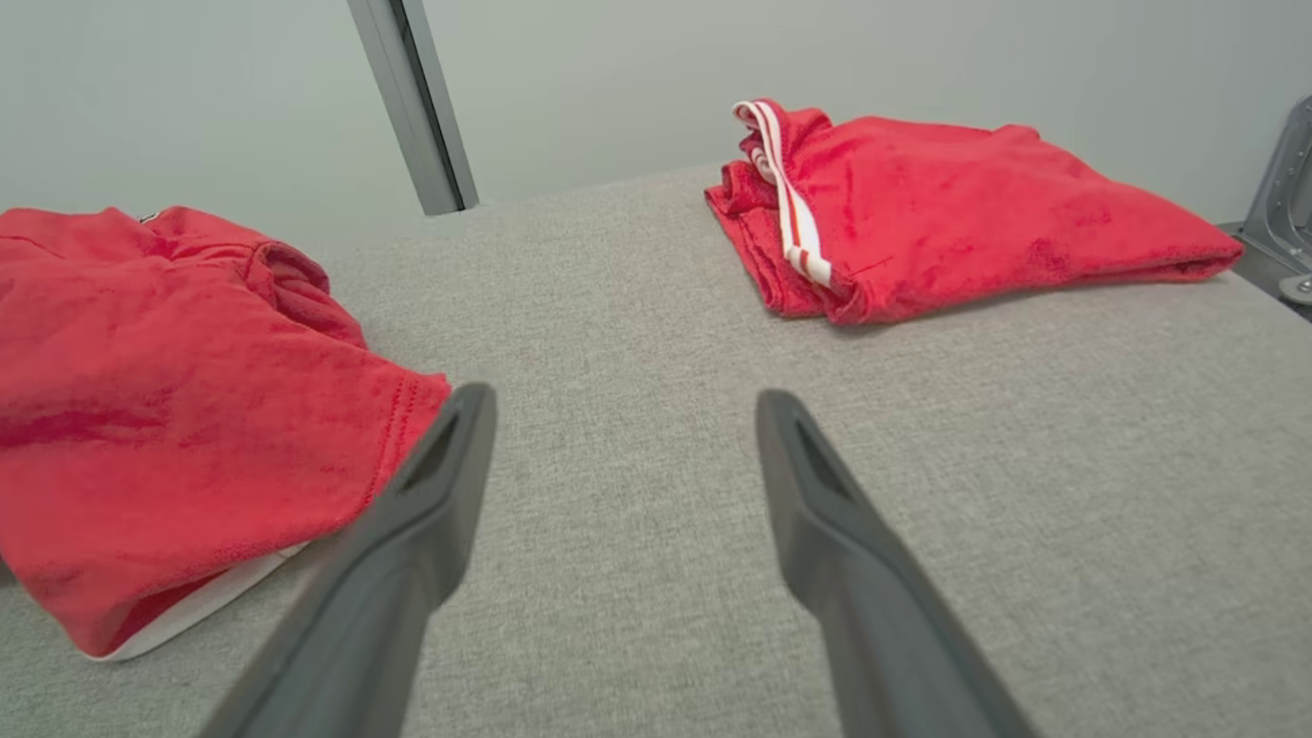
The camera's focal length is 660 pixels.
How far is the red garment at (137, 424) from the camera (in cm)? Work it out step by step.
Real size ≈ 13.1 cm
Endpoints: (30, 593), (259, 234)
Apparent size = √((259 − 30)² + (593 − 234)²) = 426 px
Depth = focal length × real size ÷ apparent size = 660 × 13.1 ÷ 426 = 20.3 cm
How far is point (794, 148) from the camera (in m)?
0.347
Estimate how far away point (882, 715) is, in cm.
6.3
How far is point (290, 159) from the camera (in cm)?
66.8
